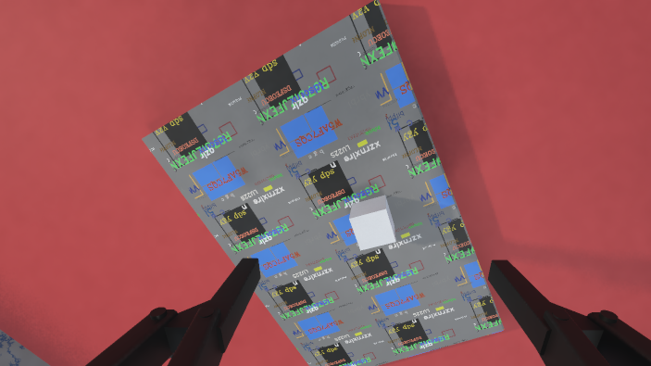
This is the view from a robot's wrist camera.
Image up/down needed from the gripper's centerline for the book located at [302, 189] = Up
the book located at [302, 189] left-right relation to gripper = Left
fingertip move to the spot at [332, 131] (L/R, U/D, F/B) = Left: 2.0 cm / up: 5.2 cm / forward: 4.9 cm
